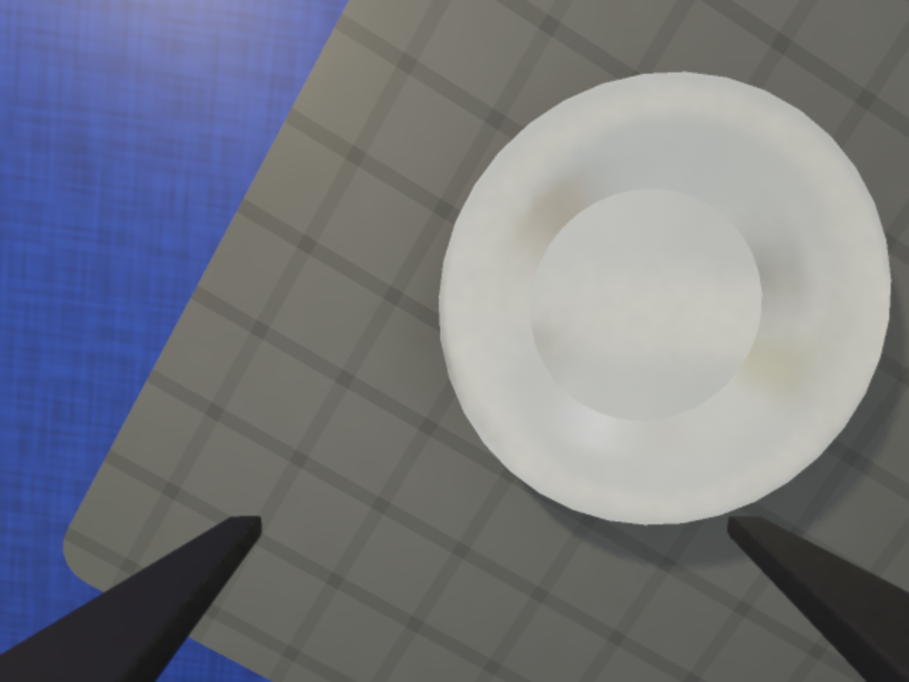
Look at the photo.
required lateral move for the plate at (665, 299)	Right.
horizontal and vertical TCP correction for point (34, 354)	Left: 18.0 cm and up: 1.5 cm.
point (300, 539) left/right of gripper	Left.
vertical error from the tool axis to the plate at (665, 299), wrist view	Up: 3.8 cm.
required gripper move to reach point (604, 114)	Right: 4.3 cm, up: 10.3 cm and forward: 9.2 cm.
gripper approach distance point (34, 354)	10.2 cm.
